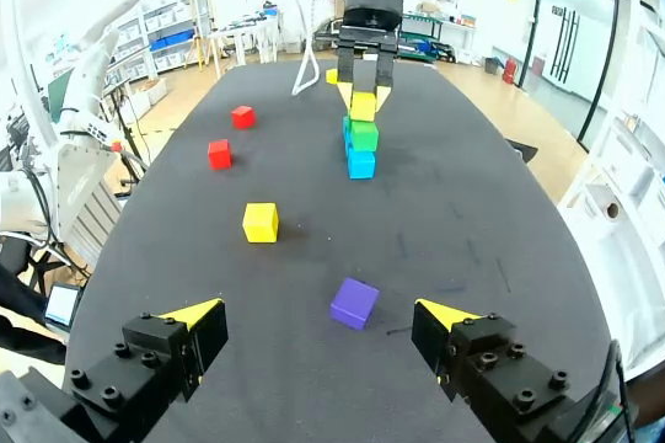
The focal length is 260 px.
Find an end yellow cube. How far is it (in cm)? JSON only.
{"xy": [262, 220], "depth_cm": 24.9}
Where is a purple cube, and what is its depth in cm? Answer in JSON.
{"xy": [354, 300], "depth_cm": 19.3}
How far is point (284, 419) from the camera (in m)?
0.152
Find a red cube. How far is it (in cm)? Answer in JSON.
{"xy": [242, 116], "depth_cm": 41.7}
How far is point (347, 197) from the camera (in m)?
0.313
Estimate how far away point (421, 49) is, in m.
3.232
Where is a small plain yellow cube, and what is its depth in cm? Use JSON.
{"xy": [363, 101], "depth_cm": 30.9}
